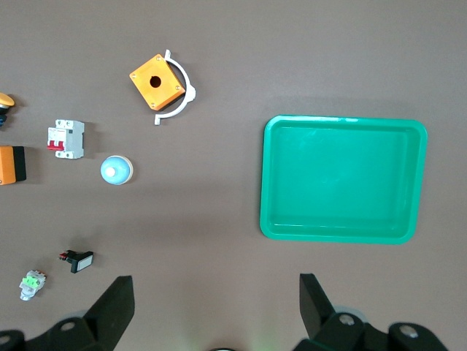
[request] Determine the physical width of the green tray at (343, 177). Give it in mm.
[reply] roughly 329 millimetres
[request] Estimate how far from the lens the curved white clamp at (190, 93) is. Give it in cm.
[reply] I'd say 58.1 centimetres.
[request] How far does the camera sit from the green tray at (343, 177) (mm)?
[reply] 611 millimetres.
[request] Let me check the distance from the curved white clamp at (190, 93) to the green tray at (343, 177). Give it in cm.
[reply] Estimated: 37.0 centimetres.
